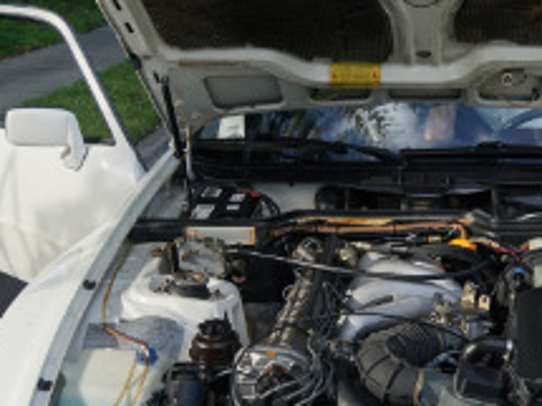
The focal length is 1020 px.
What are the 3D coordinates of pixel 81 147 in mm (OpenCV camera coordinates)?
(-691, -201, 3969)

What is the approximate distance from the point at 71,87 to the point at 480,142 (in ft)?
21.4

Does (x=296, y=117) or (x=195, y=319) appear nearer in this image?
(x=195, y=319)

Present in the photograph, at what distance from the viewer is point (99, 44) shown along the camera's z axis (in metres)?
13.7

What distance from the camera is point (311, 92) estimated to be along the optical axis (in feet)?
12.5

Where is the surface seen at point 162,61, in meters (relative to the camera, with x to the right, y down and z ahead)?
(-0.36, -0.48, 3.65)

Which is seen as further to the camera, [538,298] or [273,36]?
[273,36]

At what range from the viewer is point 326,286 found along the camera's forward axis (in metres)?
3.13

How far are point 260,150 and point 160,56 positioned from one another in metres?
0.48

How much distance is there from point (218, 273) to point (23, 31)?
36.3 feet

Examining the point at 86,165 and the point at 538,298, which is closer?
the point at 538,298

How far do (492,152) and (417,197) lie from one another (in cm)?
34

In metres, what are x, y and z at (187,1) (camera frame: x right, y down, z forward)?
(-0.26, -0.65, 3.45)

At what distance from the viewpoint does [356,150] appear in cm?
372

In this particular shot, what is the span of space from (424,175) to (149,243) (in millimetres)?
984

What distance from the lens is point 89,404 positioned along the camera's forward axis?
260 cm

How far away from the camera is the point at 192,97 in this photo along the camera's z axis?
381 cm

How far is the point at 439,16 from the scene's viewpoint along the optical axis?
10.9 feet

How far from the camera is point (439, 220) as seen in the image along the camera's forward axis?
3.21 meters

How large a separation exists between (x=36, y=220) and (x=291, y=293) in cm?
149

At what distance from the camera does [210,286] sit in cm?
309
